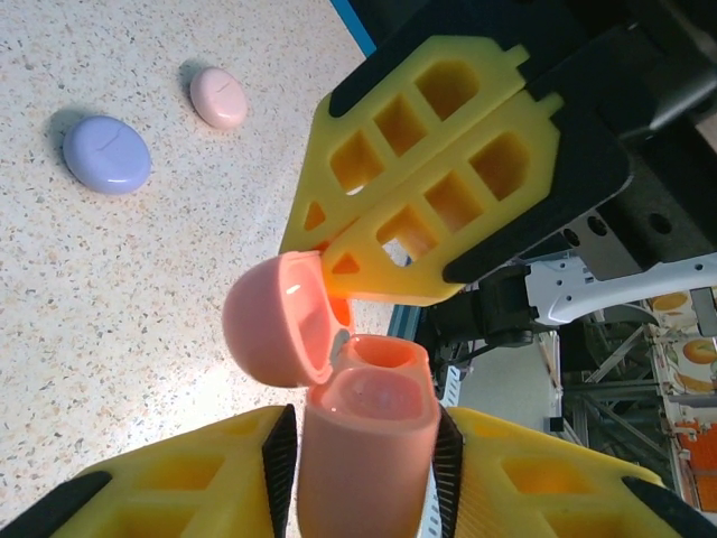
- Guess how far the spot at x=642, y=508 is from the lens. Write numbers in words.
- six centimetres
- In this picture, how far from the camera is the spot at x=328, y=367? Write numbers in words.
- eight centimetres
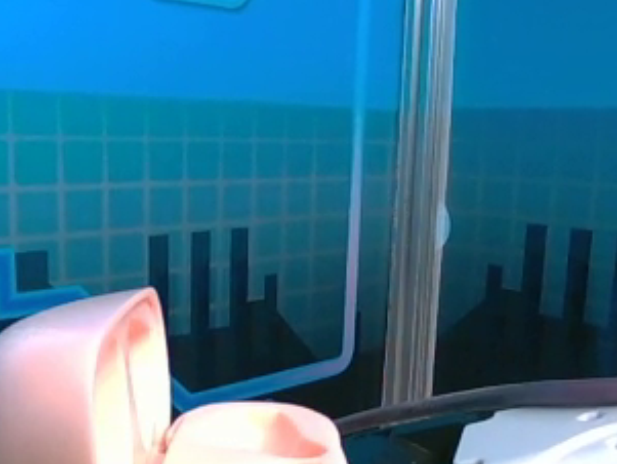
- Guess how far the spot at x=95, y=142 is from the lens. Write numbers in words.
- fifty-eight centimetres
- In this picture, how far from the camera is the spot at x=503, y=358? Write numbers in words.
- eighty centimetres
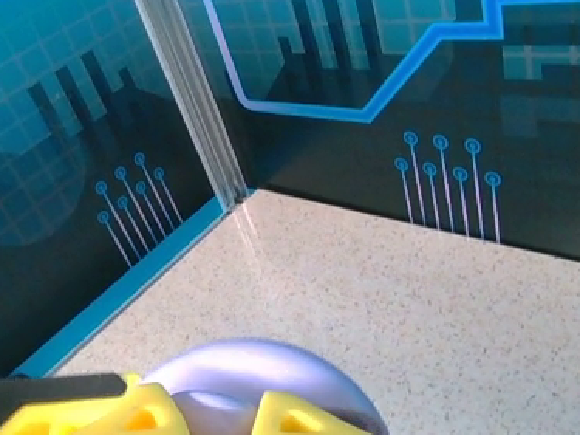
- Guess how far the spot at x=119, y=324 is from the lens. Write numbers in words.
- seventy-eight centimetres
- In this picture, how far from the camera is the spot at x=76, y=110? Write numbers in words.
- seventy-seven centimetres
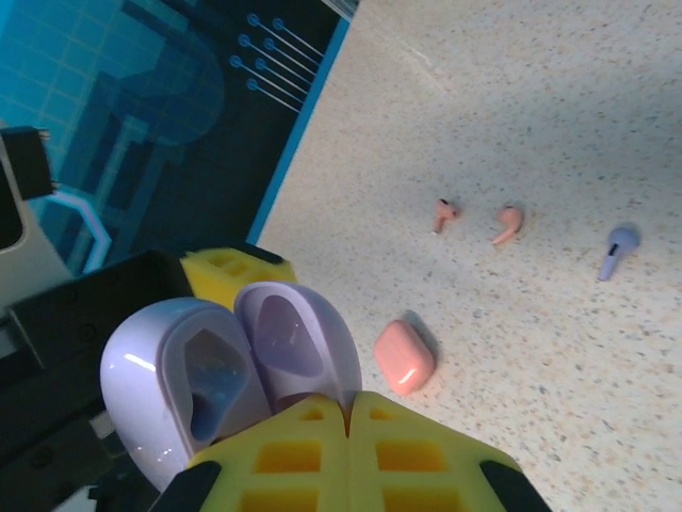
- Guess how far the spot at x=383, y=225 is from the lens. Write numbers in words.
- forty-four centimetres
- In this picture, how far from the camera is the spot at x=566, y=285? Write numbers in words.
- twenty-seven centimetres
